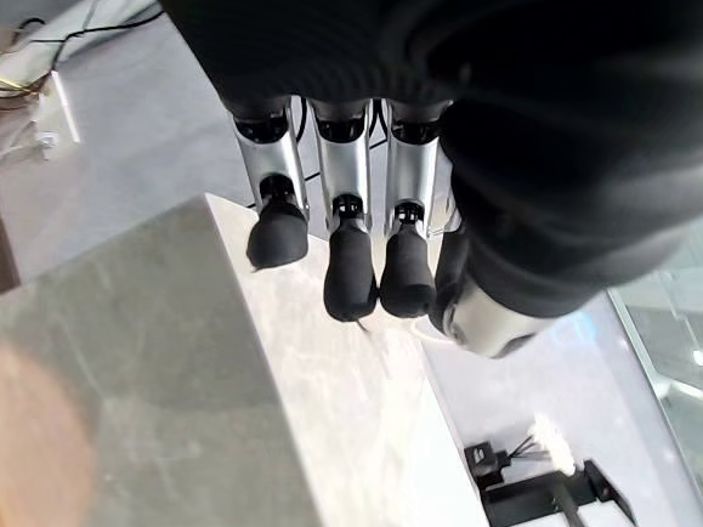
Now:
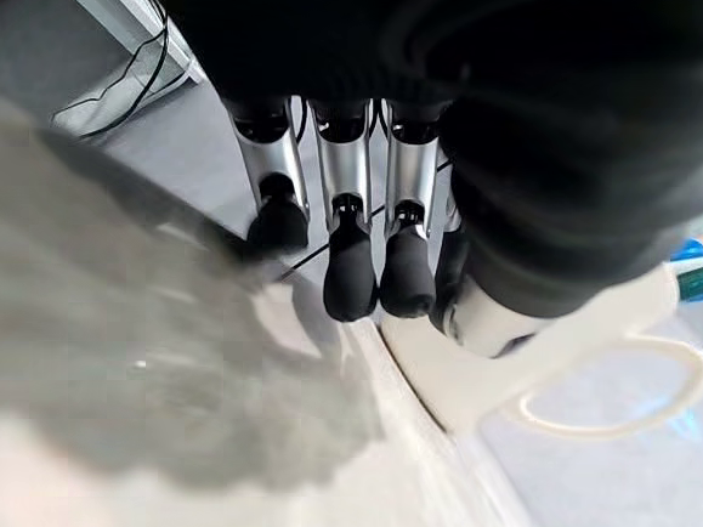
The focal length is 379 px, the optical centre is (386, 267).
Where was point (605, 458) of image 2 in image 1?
hidden
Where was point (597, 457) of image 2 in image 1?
hidden
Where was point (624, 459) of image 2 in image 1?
hidden
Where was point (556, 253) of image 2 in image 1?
on the gripper
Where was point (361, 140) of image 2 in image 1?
on the gripper
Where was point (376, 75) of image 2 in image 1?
on the gripper
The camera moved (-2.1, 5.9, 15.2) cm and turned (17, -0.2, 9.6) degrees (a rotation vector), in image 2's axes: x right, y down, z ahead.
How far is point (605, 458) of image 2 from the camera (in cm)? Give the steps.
Match in image 1: hidden, so can't triangulate
Estimated depth ~ 42.0 cm
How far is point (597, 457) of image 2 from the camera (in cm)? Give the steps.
Match in image 1: hidden, so can't triangulate
Estimated depth ~ 42.1 cm
